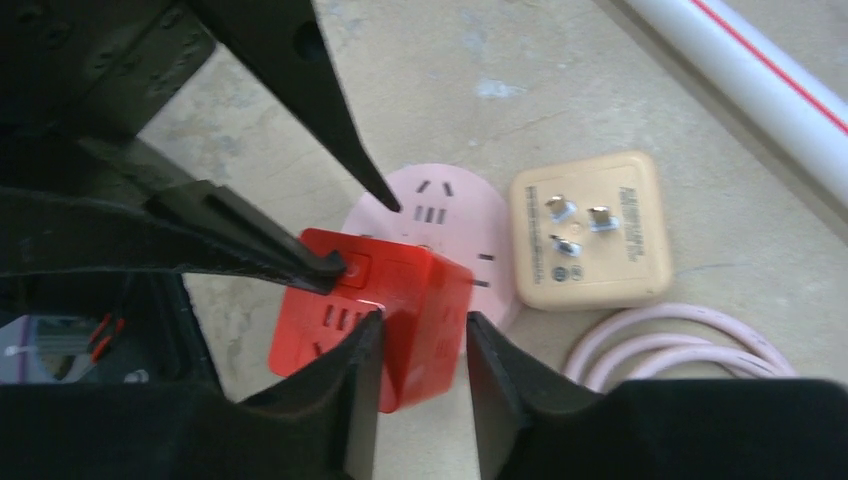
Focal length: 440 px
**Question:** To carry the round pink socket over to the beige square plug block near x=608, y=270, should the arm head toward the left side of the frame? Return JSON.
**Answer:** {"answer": "no"}

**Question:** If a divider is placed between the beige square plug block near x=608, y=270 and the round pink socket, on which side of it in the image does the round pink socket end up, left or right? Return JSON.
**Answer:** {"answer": "left"}

